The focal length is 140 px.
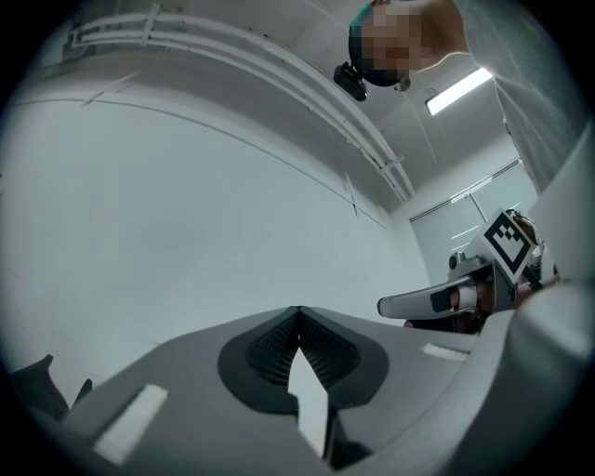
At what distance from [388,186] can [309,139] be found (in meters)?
1.900

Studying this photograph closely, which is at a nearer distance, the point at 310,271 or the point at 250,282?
the point at 250,282

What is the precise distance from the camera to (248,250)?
540mm

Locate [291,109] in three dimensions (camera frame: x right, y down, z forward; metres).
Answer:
(-0.059, -1.843, 1.590)

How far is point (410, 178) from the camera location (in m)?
2.028

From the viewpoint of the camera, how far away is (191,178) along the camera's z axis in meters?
0.499

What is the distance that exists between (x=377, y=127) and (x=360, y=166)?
0.812 m

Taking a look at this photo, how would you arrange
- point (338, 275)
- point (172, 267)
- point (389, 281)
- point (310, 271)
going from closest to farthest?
point (172, 267) < point (310, 271) < point (338, 275) < point (389, 281)

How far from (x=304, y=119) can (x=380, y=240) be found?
2052 mm

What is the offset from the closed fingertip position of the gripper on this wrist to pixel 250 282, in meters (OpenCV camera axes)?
(-0.175, 0.112, 0.383)

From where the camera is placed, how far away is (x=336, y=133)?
1.963 m

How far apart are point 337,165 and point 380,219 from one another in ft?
3.119

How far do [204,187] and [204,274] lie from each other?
370 millimetres

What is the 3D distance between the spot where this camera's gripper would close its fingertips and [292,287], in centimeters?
50.3

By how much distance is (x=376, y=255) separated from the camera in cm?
122.6

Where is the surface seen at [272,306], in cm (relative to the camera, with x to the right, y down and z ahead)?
(-8.7, 26.3, 50.0)

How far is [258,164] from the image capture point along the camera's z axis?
78.9cm

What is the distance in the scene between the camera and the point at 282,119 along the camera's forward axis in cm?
137.9

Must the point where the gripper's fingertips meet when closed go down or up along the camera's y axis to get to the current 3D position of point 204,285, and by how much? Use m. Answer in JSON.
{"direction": "down", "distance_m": 0.103}

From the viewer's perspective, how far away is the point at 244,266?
1.651 feet

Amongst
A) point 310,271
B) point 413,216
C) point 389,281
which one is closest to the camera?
point 310,271

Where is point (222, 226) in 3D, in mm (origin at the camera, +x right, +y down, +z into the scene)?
(-287, -44, 514)

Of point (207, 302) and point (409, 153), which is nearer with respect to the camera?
point (207, 302)

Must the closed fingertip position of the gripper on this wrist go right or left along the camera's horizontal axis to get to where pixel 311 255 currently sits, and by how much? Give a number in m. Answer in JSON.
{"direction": "right", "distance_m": 0.078}

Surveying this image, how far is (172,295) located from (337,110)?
1.695 metres

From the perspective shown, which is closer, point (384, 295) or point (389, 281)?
point (384, 295)

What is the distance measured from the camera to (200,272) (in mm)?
403
